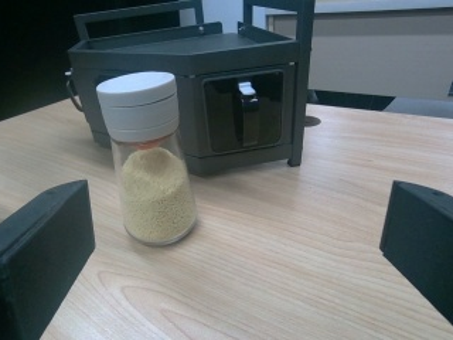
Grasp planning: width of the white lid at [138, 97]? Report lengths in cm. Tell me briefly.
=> The breadth of the white lid at [138, 97] is about 5.9cm.
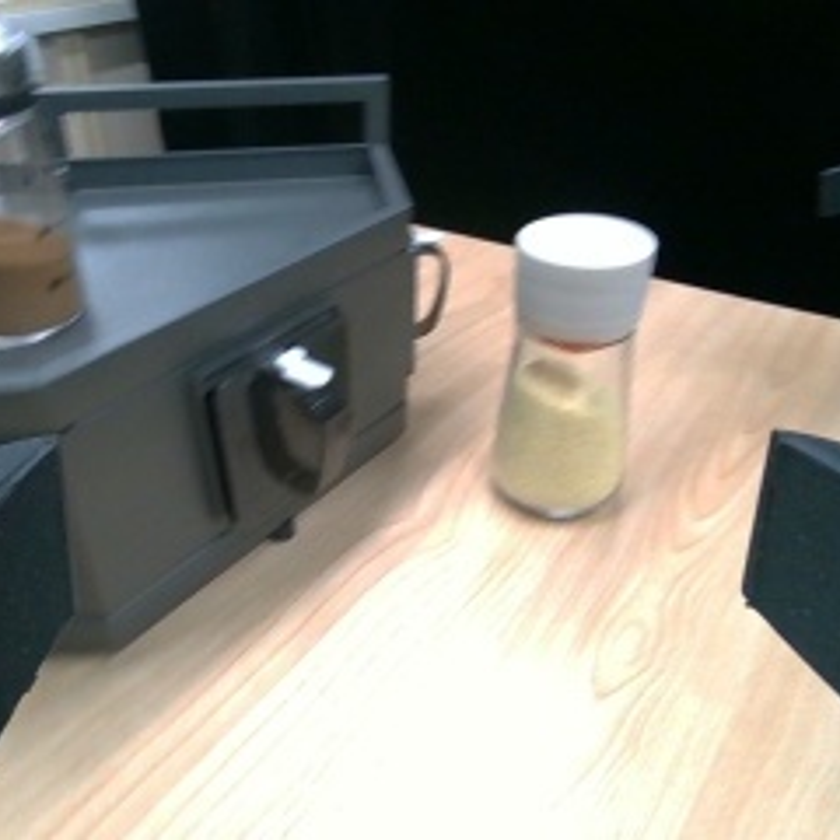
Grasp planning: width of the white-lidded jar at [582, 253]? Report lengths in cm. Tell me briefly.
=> The breadth of the white-lidded jar at [582, 253] is about 6.0cm.
